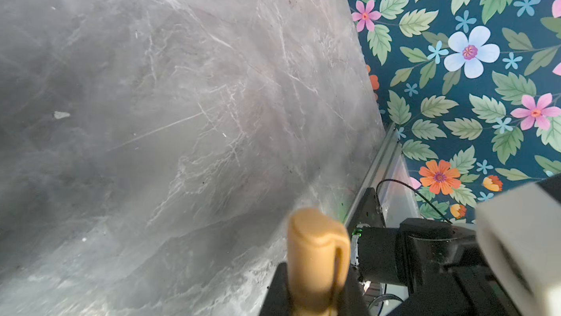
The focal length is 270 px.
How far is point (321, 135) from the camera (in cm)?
34.2
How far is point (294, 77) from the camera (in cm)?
31.1
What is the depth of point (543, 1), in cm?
42.1
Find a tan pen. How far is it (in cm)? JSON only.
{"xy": [317, 235], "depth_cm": 6.8}
